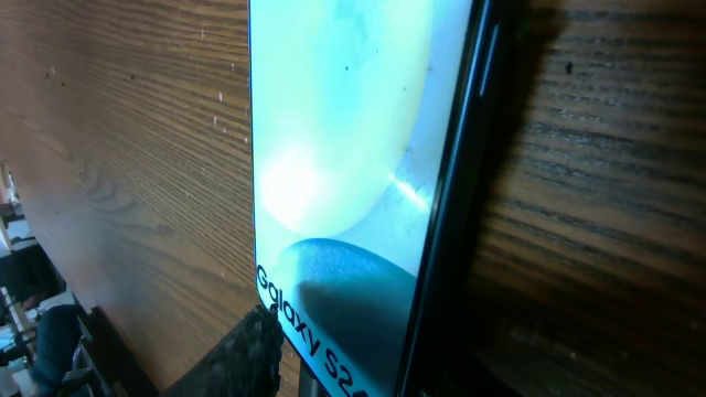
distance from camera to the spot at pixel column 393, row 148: 6.8 centimeters
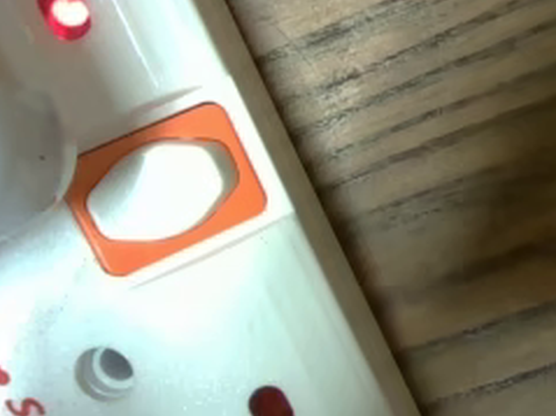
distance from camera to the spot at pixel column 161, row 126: 9.9 centimeters
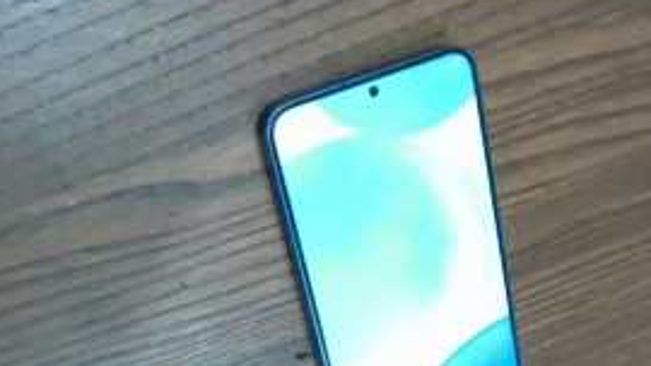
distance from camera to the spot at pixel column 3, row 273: 21.8 centimeters
